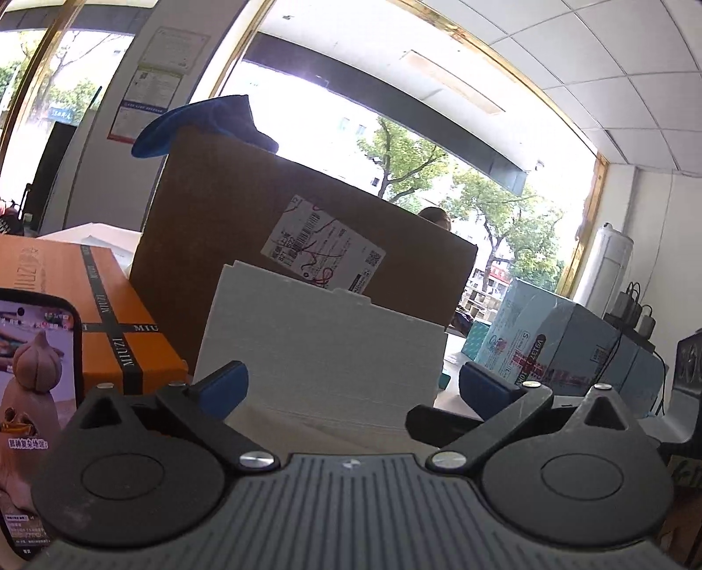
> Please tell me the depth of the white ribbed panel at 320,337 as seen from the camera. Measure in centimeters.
25.4
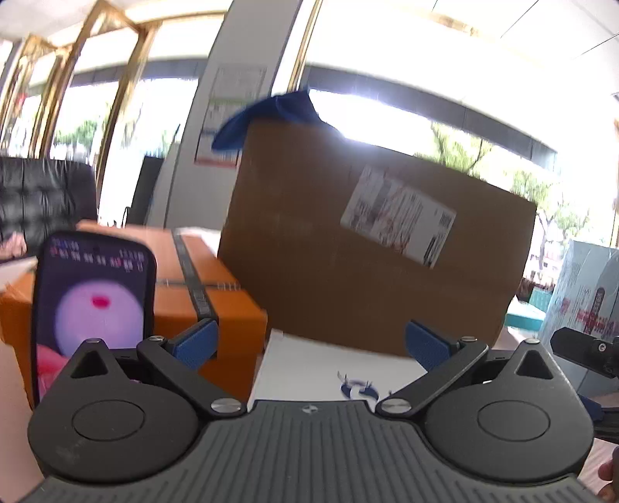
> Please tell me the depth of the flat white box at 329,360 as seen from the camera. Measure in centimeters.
34.5
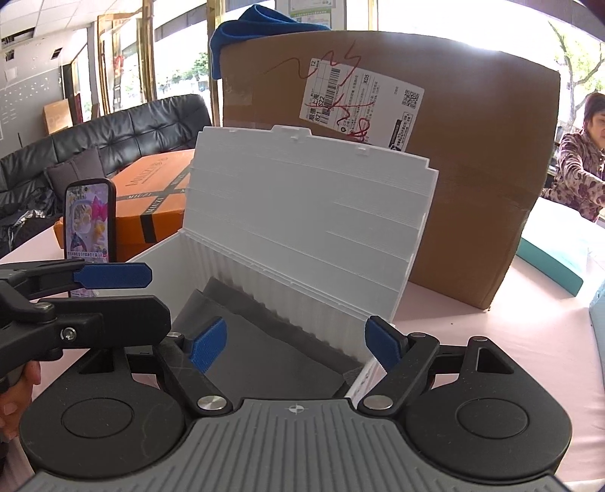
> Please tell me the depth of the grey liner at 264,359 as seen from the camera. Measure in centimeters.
21.1
